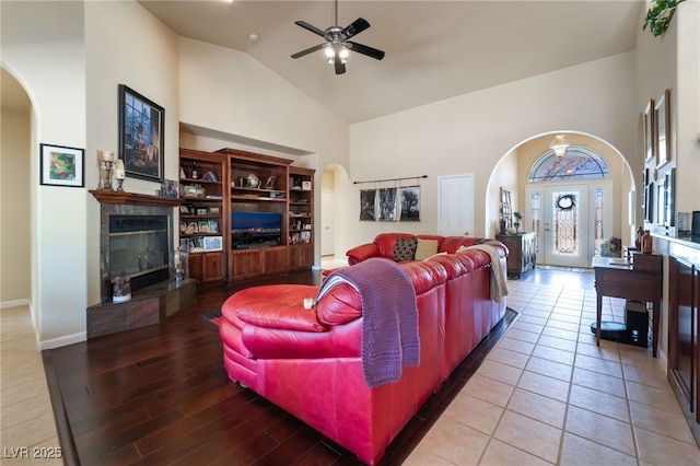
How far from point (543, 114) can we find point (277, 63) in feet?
16.5

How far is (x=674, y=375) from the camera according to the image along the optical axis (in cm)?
207

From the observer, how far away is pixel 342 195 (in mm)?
8258

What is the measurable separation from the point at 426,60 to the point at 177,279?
535 cm

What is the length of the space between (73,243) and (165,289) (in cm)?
107

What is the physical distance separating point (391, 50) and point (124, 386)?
5.57 metres

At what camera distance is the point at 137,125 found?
12.1 ft

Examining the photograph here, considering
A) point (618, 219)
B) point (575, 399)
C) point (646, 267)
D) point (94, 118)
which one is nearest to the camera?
point (575, 399)

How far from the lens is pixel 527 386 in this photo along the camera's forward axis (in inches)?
85.6

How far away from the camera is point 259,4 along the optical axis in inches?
165

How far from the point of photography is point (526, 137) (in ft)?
17.6

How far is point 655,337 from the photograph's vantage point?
260 centimetres

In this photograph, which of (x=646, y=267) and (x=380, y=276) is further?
(x=646, y=267)

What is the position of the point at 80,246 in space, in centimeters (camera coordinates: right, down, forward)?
(-274, 14, 297)

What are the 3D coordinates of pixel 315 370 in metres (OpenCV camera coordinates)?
(-0.18, 0.73, 1.57)

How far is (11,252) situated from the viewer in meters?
4.12

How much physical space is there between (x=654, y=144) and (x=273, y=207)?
598 centimetres

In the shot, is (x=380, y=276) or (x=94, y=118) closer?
(x=380, y=276)

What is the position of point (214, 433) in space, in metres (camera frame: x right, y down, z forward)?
(-0.78, 1.16, 1.69)

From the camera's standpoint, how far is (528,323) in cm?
347

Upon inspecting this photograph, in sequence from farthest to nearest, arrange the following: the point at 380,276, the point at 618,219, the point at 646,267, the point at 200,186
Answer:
the point at 618,219
the point at 200,186
the point at 646,267
the point at 380,276

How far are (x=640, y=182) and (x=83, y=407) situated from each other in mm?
6646

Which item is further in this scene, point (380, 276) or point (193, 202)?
point (193, 202)
